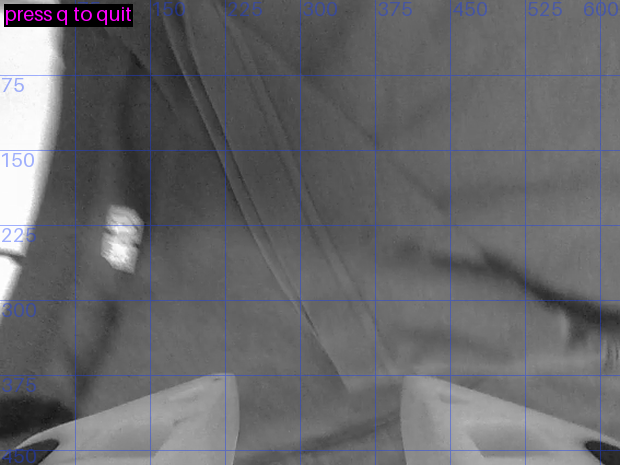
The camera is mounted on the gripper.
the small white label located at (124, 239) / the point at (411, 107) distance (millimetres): 136
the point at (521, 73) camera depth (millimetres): 200
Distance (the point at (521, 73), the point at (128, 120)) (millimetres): 176
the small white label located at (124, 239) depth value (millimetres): 177
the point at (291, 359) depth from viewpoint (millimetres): 185
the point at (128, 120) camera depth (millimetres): 178
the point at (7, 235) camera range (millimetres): 172
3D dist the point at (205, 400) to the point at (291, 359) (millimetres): 111
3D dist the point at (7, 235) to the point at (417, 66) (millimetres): 187
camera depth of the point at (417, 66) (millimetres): 194
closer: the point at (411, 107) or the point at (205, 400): point at (205, 400)
